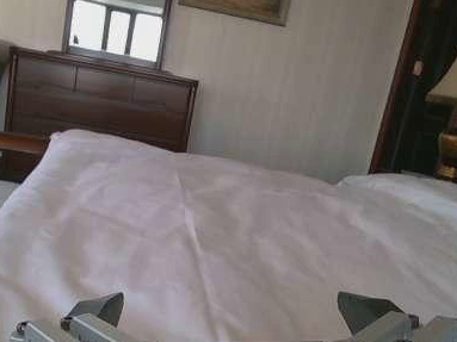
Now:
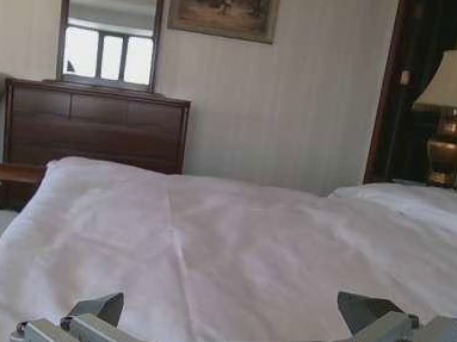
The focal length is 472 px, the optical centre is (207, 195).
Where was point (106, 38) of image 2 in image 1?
[114, 13]
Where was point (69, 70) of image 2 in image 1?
[75, 43]
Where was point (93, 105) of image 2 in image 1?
[99, 79]
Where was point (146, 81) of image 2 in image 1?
[153, 58]
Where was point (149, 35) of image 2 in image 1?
[159, 12]
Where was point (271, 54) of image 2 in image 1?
[283, 36]
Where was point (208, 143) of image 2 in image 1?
[213, 125]
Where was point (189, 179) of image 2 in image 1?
[197, 158]
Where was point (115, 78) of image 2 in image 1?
[121, 53]
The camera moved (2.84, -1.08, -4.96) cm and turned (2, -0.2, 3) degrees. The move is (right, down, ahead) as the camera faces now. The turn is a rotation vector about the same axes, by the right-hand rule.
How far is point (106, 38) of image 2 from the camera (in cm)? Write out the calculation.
In image 1: (114, 13)
Lens distortion: small
With the camera's turn undone = (114, 13) rotated by (-2, 0.2, -3) degrees = (108, 37)
Shift in x = 108 - 106 = 2 px, too small to triangulate
Depth by eye ≈ 335.2 cm
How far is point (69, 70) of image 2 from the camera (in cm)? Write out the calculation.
In image 1: (75, 43)
Lens distortion: small
With the camera's turn undone = (75, 43) rotated by (-2, 0.2, -3) degrees = (71, 68)
Shift in x = 71 - 69 = 2 px, too small to triangulate
Depth by eye ≈ 335.1 cm
